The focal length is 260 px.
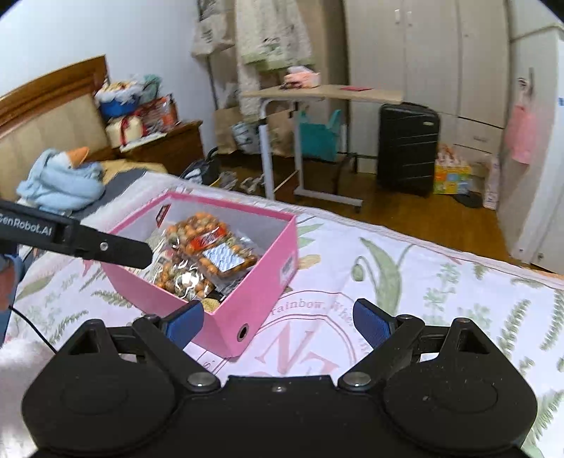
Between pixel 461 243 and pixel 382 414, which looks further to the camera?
pixel 461 243

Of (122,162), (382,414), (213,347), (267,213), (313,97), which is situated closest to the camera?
(382,414)

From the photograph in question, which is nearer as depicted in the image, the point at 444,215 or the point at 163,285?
the point at 163,285

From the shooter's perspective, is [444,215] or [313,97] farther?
[444,215]

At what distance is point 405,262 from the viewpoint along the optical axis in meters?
0.43

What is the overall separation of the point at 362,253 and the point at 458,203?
4.494ft

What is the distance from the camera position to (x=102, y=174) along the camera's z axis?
0.89 m

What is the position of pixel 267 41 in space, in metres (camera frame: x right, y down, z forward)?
(-0.059, -1.088, 1.092)

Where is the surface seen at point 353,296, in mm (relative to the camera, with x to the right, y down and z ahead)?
(114, 80, 386)

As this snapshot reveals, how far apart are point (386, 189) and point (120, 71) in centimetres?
176.7

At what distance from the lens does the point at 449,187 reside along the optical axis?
140.2 centimetres

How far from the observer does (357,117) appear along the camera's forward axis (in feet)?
4.83

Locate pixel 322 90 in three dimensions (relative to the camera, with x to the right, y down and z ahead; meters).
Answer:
(0.170, -0.606, 0.886)

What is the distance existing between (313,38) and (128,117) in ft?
4.06

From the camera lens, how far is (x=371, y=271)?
1.392 ft

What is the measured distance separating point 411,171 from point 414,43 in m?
0.82

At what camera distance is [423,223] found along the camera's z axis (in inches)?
48.92

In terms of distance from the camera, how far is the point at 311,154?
4.792 ft

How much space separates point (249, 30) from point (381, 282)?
1.36 metres

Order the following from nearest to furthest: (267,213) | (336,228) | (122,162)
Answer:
(267,213) → (336,228) → (122,162)

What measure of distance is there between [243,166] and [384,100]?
1.32m

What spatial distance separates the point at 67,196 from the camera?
2.259 ft

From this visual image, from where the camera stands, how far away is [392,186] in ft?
4.92
